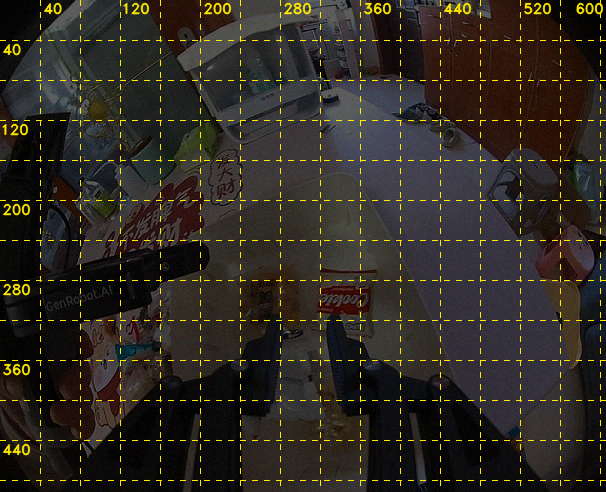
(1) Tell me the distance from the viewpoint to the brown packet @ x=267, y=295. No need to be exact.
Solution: Roughly 10 inches
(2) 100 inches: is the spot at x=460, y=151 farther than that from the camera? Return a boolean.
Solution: False
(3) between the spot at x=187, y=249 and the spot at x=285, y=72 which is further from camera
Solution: The spot at x=285, y=72
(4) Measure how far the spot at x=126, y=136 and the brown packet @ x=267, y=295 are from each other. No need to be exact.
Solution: Roughly 29 inches
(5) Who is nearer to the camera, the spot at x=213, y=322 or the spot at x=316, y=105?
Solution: The spot at x=213, y=322
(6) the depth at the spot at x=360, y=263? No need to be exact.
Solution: Roughly 11 inches
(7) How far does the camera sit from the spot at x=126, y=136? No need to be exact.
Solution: Roughly 20 inches
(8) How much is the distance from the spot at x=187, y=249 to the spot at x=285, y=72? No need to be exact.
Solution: Roughly 19 inches
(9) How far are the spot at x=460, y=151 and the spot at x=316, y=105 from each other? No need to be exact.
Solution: Roughly 55 inches
